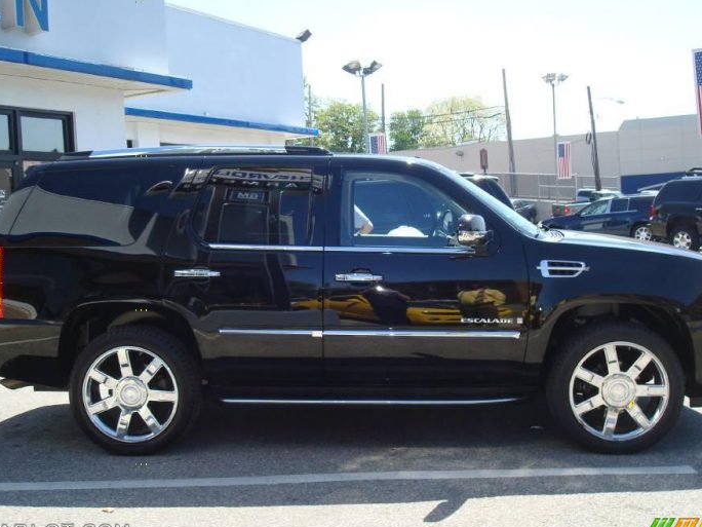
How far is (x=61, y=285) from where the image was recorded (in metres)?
5.15

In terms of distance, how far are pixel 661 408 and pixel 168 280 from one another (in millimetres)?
3137

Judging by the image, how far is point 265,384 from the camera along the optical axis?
5101 millimetres

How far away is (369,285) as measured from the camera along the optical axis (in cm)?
492

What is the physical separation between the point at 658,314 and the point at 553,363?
28.6 inches

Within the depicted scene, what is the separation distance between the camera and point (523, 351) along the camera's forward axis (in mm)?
4909

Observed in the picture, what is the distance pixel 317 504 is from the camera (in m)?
4.28

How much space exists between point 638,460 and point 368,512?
1779mm

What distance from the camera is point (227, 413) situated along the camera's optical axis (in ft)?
20.2

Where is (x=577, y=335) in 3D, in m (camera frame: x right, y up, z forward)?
(1.39, -0.44, 4.94)

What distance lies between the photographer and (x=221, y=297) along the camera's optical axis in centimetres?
502

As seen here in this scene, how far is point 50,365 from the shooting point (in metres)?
5.23

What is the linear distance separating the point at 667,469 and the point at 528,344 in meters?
1.05

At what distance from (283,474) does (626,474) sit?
1.99 metres

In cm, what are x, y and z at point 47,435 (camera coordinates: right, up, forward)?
(-214, -121, 564)

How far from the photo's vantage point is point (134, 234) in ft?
17.0

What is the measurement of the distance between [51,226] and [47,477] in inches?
63.0

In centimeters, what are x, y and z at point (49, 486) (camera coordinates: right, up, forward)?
(-174, -129, 462)
